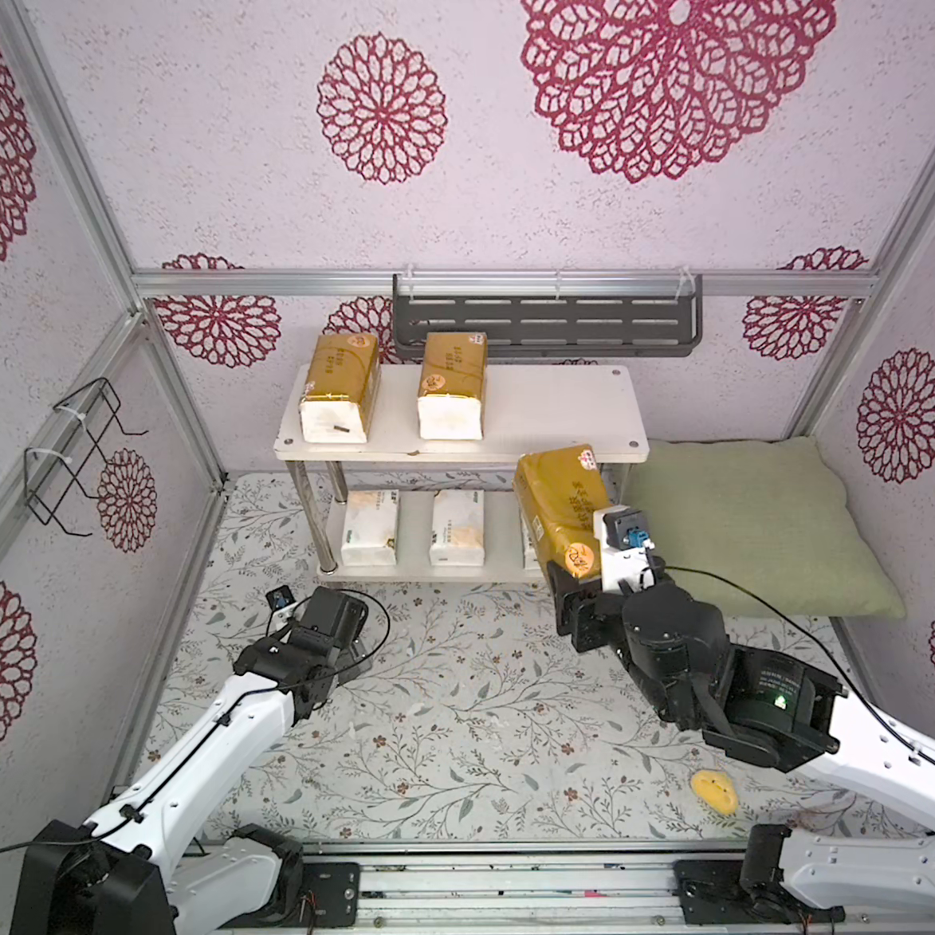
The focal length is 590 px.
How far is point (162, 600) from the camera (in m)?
1.097
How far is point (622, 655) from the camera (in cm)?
53.2
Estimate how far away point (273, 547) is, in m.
1.124
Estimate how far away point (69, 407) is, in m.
0.800
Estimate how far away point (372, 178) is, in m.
0.846
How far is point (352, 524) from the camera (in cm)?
100.3
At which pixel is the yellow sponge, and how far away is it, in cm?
(720, 792), 81.7 cm
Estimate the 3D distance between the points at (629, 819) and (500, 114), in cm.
97.1
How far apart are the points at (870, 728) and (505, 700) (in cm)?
56.2
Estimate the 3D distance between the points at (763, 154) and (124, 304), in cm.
98.6
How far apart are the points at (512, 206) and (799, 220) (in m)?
0.441
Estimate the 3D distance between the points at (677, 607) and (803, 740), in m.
0.126
